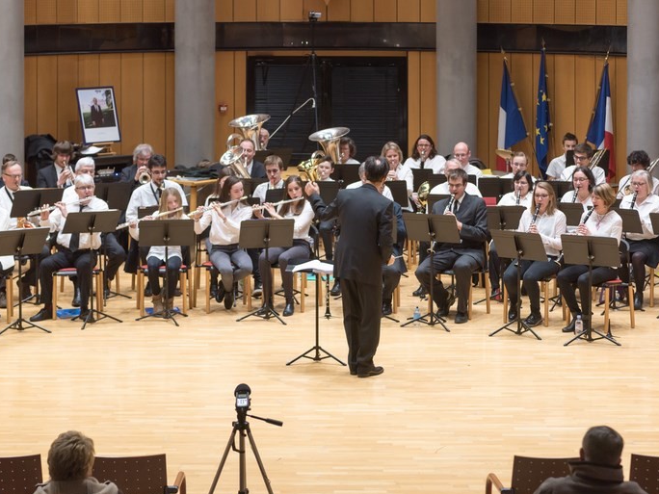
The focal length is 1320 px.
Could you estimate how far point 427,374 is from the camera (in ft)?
34.9

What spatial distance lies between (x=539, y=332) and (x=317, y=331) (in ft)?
8.31

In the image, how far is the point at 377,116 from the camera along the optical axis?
65.2 ft

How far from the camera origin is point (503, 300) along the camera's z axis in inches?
505

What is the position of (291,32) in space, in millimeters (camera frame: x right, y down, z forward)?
(-569, -3213, 19770)

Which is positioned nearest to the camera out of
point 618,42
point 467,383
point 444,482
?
point 444,482

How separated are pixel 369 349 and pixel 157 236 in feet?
9.24

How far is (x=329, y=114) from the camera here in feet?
65.3

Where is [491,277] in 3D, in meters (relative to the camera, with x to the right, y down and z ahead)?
(1.68, 0.32, 13.62)

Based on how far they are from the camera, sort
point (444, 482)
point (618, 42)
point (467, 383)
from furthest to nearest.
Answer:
point (618, 42) → point (467, 383) → point (444, 482)

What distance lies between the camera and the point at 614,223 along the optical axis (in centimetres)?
1222

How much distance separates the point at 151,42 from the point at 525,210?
8.58 metres

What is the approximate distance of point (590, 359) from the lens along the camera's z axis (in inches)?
437

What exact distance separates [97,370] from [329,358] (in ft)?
6.32

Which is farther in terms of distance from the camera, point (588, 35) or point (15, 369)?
point (588, 35)

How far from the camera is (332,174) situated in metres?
15.1

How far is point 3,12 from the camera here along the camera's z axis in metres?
16.6

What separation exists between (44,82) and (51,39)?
62 centimetres

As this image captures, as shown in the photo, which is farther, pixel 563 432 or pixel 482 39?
pixel 482 39

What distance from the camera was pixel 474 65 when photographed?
18576 millimetres

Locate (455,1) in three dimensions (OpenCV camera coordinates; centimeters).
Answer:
(175, -342, 1836)

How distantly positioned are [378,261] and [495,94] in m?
9.53

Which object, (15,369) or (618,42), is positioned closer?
(15,369)
